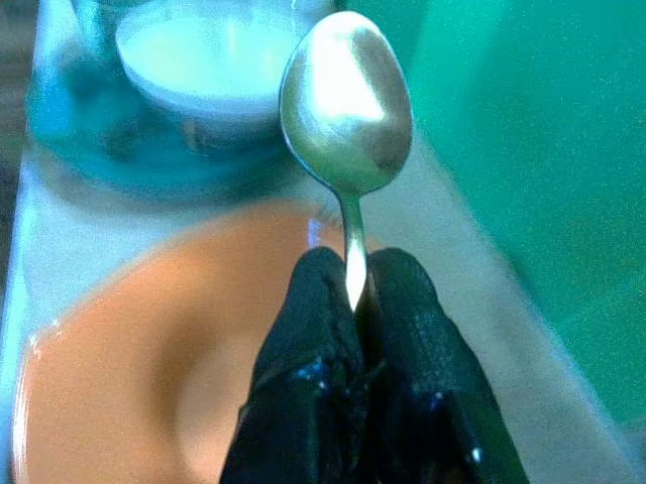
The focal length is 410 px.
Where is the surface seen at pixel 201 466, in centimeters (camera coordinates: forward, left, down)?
(19.5, 5.9, 11.1)

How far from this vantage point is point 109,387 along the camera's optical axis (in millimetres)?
188

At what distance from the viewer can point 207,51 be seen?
0.337 metres

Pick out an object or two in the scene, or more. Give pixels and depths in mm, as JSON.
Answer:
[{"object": "metal spoon", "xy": [345, 95], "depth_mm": 124}]

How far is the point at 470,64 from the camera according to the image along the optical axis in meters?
0.274

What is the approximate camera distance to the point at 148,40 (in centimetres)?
31.2

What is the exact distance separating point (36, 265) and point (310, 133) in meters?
0.229

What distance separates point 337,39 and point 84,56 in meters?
0.288

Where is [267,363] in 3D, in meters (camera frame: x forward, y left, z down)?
(0.063, 0.009, 0.019)

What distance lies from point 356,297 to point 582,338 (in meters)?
0.216

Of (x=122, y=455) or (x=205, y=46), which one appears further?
(x=205, y=46)

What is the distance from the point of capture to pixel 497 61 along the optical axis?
252 mm

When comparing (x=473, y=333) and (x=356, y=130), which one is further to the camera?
(x=473, y=333)

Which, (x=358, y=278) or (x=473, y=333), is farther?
(x=473, y=333)

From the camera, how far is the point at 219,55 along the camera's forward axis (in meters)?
0.339

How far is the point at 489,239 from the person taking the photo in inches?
11.66

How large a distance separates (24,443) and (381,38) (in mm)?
194

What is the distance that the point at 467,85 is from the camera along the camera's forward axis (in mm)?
282
